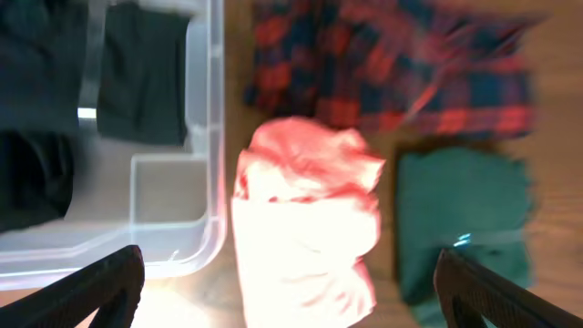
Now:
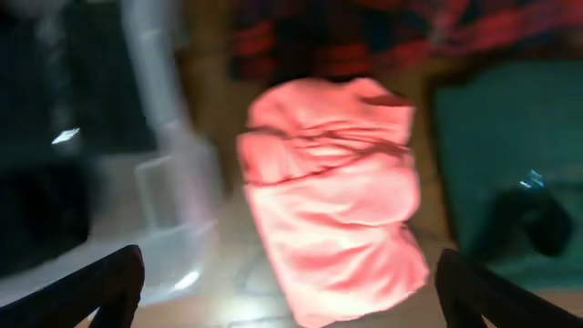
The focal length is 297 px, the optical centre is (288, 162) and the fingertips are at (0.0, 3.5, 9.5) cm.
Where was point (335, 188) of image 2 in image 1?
[310, 216]
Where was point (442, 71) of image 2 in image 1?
[409, 142]
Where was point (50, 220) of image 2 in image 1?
[35, 189]
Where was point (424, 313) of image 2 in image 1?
out of view
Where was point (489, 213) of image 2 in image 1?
[428, 261]
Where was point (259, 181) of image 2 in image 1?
[249, 196]
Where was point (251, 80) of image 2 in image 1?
[262, 109]
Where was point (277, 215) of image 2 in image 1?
[256, 230]
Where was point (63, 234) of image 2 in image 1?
[44, 206]
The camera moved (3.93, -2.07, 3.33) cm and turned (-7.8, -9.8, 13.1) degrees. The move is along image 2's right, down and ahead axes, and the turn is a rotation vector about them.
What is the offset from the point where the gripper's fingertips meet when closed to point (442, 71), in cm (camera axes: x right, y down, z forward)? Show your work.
Match in image 1: (409, 142)
Lens distortion: small
Without the rotation = (409, 142) rotated by (7.8, 9.8, -13.1) degrees = (463, 61)
Parallax in x = 463 - 442 = 21 px
Pixels from centre = 463 - 288 = 175 px
Depth = (focal length * move right - pixels from centre * move ahead) / parallax = (297 * 3.93 - 175 * 3.33) / 21 = (1167.21 - 582.75) / 21 = 584.46 / 21 = 27.8 cm
Right of the camera = (x - centre x) * depth / focal length = (442 - 288) * 27.8 / 297 = 14.4 cm
Down from the camera = (y - centre y) * depth / focal length = (71 - 162) * 27.8 / 297 = -8.5 cm
Offset = (right, down, depth) - fingertips = (14.4, -8.5, 27.8) - (0.0, 3.5, 9.5) = (14.4, -12.0, 18.3) cm
Would closing now pinch that exact spot? no
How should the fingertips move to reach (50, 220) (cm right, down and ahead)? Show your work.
Match in image 1: (35, 189)
Lens distortion: small
Without the rotation = (35, 189) rotated by (7.8, 9.8, -13.1) degrees = (121, 192)
Parallax in x = 121 - 50 = 71 px
Pixels from centre = 121 - 288 = -167 px
Depth = (focal length * move right - pixels from centre * move ahead) / parallax = (297 * 3.93 - (-167) * 3.33) / 71 = (1167.21 - (-556.11)) / 71 = 1723.32 / 71 = 24.3 cm
Right of the camera: about -19.8 cm
Down from the camera: about 4.9 cm
Offset = (right, down, depth) - fingertips = (-19.8, 4.9, 24.3) - (0.0, 3.5, 9.5) = (-19.8, 1.4, 14.8) cm
Would closing now pinch that exact spot? no
